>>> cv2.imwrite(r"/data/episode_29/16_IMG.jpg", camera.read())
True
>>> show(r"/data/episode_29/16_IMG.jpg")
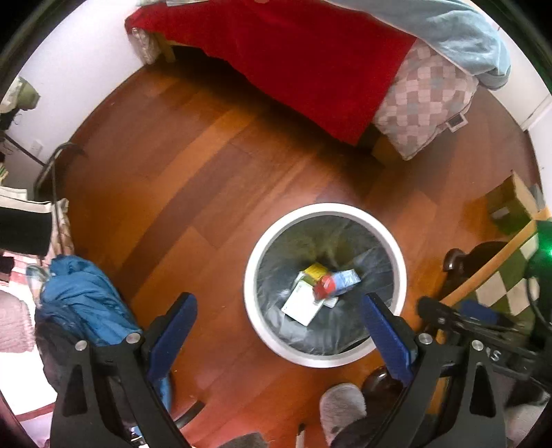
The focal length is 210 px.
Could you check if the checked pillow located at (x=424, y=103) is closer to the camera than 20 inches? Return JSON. {"answer": true}
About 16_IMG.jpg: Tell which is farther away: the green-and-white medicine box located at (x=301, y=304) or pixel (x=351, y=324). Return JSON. {"answer": "green-and-white medicine box located at (x=301, y=304)"}
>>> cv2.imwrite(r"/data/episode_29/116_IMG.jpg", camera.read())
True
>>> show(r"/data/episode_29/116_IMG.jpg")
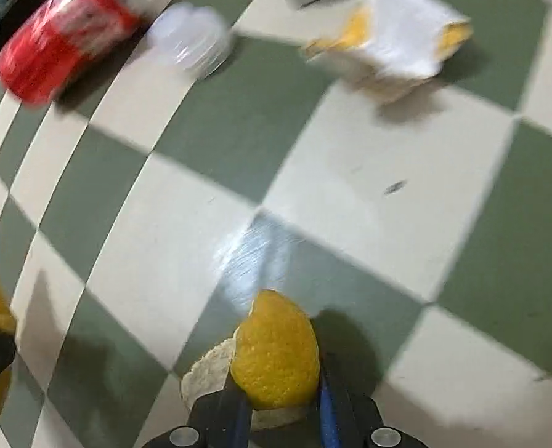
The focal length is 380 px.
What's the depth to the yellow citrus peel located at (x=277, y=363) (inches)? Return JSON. {"answer_in": 3.8}
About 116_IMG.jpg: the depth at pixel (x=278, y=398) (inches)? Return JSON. {"answer_in": 3.7}
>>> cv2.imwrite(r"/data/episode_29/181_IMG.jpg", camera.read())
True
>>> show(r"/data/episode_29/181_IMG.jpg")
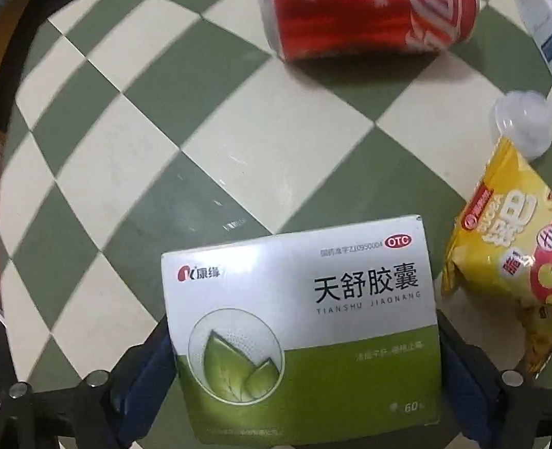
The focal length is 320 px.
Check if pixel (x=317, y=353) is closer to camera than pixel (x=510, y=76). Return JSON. {"answer": true}
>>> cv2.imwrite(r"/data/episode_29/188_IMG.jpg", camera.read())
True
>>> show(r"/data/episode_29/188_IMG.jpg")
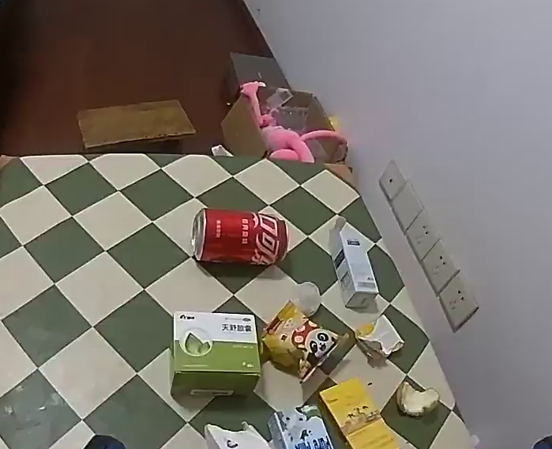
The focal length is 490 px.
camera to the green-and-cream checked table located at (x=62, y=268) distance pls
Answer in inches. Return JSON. {"answer_in": 21.3}
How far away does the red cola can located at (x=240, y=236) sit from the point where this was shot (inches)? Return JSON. {"answer_in": 22.9}
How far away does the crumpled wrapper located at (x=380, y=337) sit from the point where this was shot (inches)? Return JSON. {"answer_in": 23.1}
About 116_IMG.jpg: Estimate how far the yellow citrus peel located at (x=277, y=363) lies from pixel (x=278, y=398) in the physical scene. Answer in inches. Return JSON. {"answer_in": 0.4}
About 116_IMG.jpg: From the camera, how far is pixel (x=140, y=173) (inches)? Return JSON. {"answer_in": 7.5}
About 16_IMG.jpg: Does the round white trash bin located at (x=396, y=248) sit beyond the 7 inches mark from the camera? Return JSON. {"answer": true}
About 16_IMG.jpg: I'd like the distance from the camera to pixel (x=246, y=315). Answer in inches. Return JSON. {"answer_in": 21.1}
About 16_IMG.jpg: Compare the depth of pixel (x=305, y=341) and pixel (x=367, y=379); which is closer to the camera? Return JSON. {"answer": "pixel (x=305, y=341)"}
